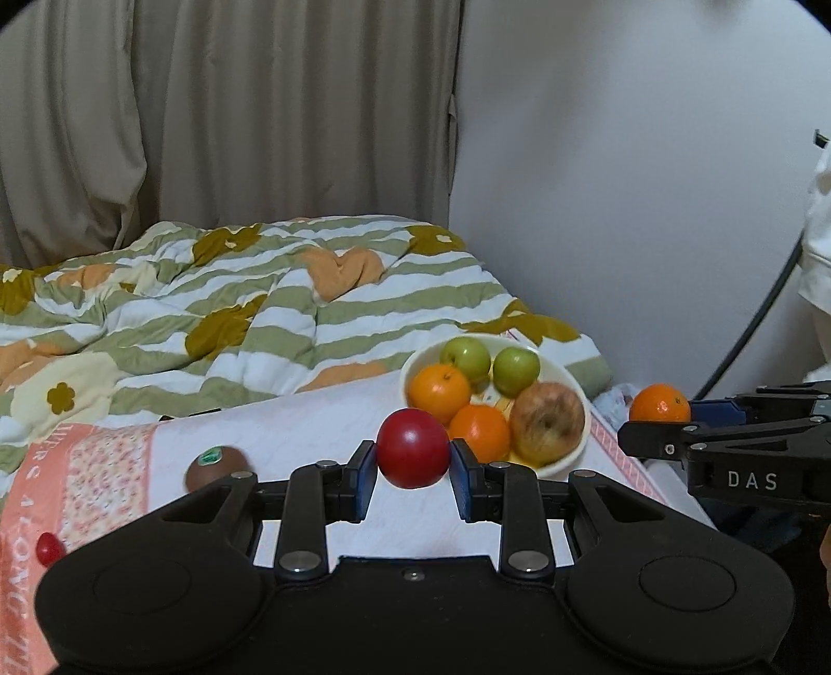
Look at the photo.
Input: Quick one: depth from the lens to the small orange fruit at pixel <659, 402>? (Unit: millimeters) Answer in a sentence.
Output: The distance between the lens and the small orange fruit at pixel <659, 402> is 169 millimeters.
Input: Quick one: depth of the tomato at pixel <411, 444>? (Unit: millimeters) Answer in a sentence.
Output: The distance between the lens and the tomato at pixel <411, 444> is 140 millimeters.
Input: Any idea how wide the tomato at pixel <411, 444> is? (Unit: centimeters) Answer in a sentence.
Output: To fit around the tomato at pixel <411, 444>, the fingers should spread 2.7 centimeters.
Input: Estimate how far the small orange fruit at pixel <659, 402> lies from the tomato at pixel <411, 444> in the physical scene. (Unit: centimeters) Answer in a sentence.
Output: The actual distance between the tomato at pixel <411, 444> and the small orange fruit at pixel <659, 402> is close to 12.9 centimeters.
